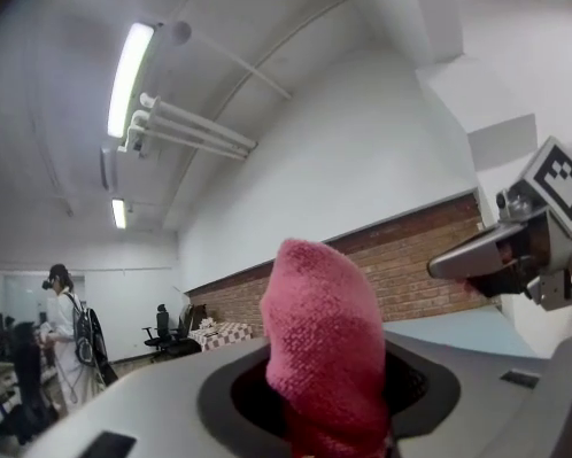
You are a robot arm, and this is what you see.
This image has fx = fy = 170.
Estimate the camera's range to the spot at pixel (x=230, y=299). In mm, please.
2385
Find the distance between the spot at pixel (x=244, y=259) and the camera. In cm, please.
189.6
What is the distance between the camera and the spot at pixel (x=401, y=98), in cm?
85.1
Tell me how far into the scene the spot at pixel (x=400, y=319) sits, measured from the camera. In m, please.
0.851
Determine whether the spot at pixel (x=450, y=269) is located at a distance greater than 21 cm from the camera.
no
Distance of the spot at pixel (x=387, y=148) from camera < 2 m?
yes
